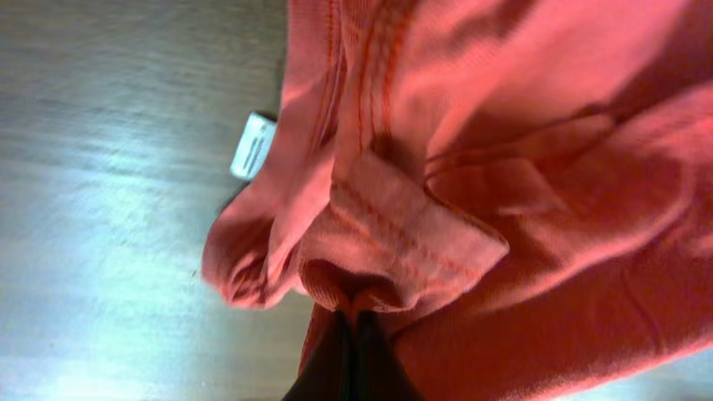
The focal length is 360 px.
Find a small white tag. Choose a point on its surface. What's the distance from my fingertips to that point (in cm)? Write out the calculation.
Where the fingertips would meet: at (354, 329), depth ≈ 9.5 cm
Small white tag: at (259, 134), depth ≈ 15.3 cm
Ahead = object depth - fingertip depth = 15.3 - 9.5 = 5.8 cm
Right of the fingertips ≈ -4.1 cm
Down from the fingertips ≈ -6.2 cm
Total distance = √(ahead² + right² + down²) = √(5.8² + (-4.1)² + (-6.2)²) = 9.4 cm
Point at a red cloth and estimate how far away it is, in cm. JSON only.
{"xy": [476, 201], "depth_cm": 16.4}
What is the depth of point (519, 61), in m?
0.134
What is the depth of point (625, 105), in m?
0.154
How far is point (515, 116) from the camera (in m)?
0.152
